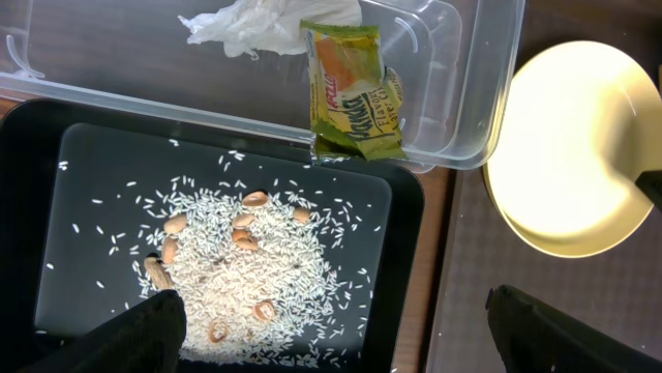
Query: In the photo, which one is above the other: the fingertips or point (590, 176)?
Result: Point (590, 176).
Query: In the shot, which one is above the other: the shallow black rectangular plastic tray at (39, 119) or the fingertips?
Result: The shallow black rectangular plastic tray at (39, 119).
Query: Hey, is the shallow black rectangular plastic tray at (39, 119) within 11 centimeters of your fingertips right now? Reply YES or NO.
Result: NO.
